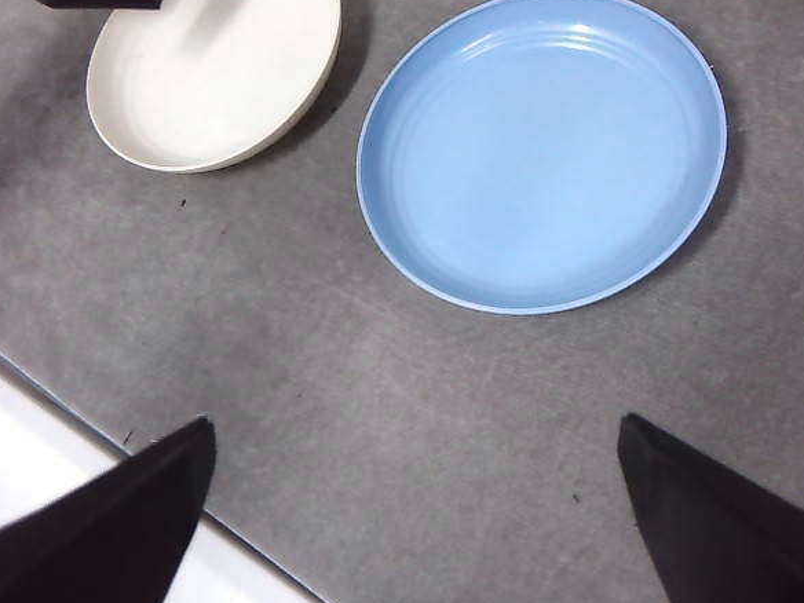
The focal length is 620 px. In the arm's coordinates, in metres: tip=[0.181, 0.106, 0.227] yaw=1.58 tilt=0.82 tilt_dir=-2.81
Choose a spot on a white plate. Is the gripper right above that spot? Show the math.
White plate: pixel (200, 81)
Where the gripper would land: (551, 505)
Gap right in the picture ~ -0.225 m
Gap up in the picture ~ 0.292 m
Picture right, in the arm's axes = (cos(yaw), sin(yaw)) = (cos(1.58), sin(1.58)) = (-0.009, 1.000)
Picture up, in the arm's axes = (-sin(yaw), cos(yaw)) = (-1.000, -0.009)
Move = gap right * picture right + gap up * picture up = -0.225 * (-0.009, 1.000) + 0.292 * (-1.000, -0.009) = (-0.290, -0.228) m
Goal = tip + move = (0.181, 0.106) + (-0.290, -0.228) = (-0.109, -0.122) m
Length of the move = sqrt((-0.290)**2 + (-0.228)**2) = 0.369 m
Lined up (within 0.02 m)? 0.369 >= 0.02, so no
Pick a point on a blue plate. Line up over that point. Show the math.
Blue plate: pixel (545, 141)
Where the gripper would land: (551, 505)
Gap right in the picture ~ 0.014 m
Gap up in the picture ~ 0.199 m
Picture right, in the arm's axes = (cos(yaw), sin(yaw)) = (cos(1.58), sin(1.58)) = (-0.009, 1.000)
Picture up, in the arm's axes = (-sin(yaw), cos(yaw)) = (-1.000, -0.009)
Move = gap right * picture right + gap up * picture up = 0.014 * (-0.009, 1.000) + 0.199 * (-1.000, -0.009) = (-0.199, 0.012) m
Goal = tip + move = (0.181, 0.106) + (-0.199, 0.012) = (-0.018, 0.118) m
Length of the move = sqrt((-0.199)**2 + 0.012**2) = 0.199 m
Lined up before moving (within 0.02 m)? 0.199 >= 0.02, so no
